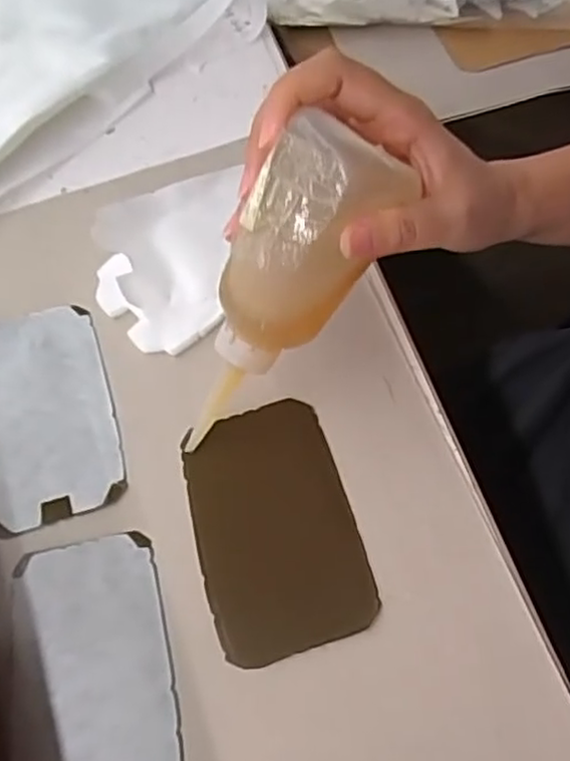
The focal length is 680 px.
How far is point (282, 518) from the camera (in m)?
0.333
